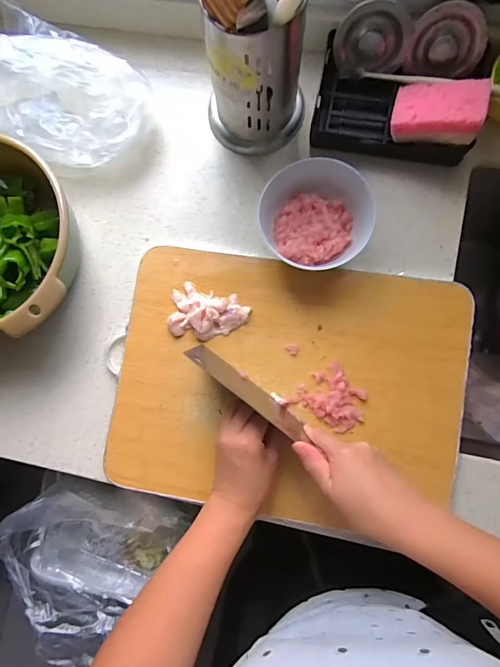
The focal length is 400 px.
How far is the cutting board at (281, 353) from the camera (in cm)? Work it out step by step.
Edges: (117, 382), (461, 425)
Actual size ≈ 40.6 cm
Size in the image = sqrt((461 - 117)^2 + (425 - 382)^2) = 347 px
Distance from the camera = focal length * actual size / size in the image = 400 * 40.6 / 347 = 46.8 cm
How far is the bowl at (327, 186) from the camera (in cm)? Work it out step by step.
Edges: (258, 214), (375, 214)
Actual size ≈ 13.4 cm
Size in the image = 375 - 258 = 117 px
Distance from the camera = focal length * actual size / size in the image = 400 * 13.4 / 117 = 45.8 cm
